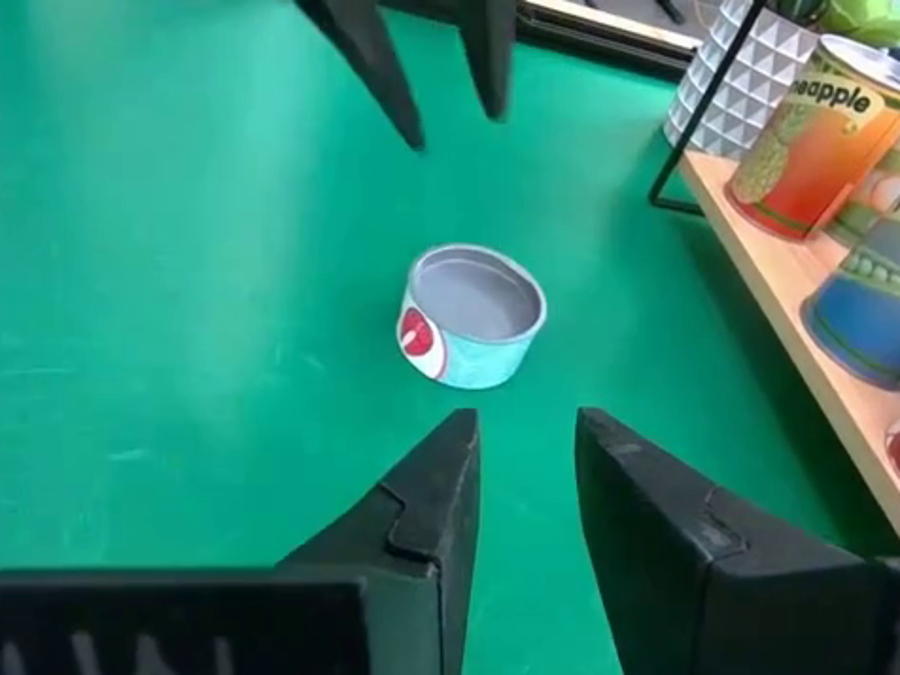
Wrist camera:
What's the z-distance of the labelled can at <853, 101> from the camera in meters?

0.314

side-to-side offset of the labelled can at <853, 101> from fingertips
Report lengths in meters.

0.179 to the right

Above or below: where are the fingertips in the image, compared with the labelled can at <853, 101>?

below

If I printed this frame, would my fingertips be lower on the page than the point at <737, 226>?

yes

